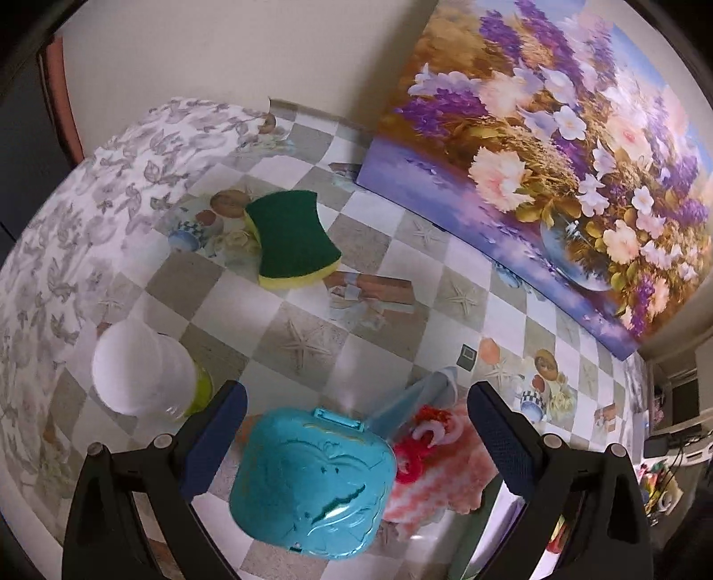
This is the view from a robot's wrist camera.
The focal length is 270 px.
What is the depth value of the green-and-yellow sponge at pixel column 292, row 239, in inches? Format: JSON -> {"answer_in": 9.4}
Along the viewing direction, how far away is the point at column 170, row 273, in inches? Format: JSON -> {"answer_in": 8.8}
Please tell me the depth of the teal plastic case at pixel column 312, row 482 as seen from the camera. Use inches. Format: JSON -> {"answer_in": 4.5}
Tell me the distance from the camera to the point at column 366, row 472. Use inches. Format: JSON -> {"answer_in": 4.8}
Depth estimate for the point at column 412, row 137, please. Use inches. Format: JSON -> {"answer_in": 10.2}
